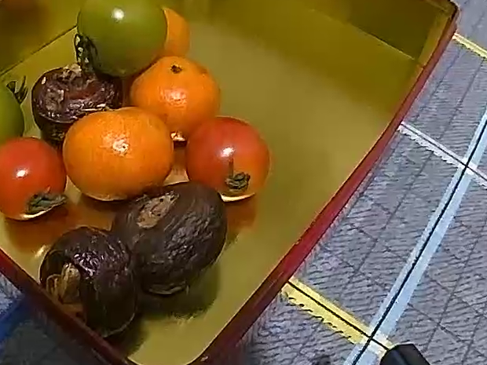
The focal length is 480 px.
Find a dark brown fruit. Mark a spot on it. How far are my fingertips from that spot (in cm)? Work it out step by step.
Where the fingertips would meet: at (184, 343), depth ≈ 12.9 cm
Dark brown fruit: at (87, 268), depth ≈ 13.7 cm
Forward = object depth − fingertip depth = 13.7 − 12.9 = 0.8 cm
Right of the fingertips ≈ -2.8 cm
Down from the fingertips ≈ -2.0 cm
Distance = √(forward² + right² + down²) = √(0.8² + (-2.8)² + (-2.0)²) = 3.5 cm
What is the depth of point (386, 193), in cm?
19.5
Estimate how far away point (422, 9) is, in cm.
21.9
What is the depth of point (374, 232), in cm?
18.4
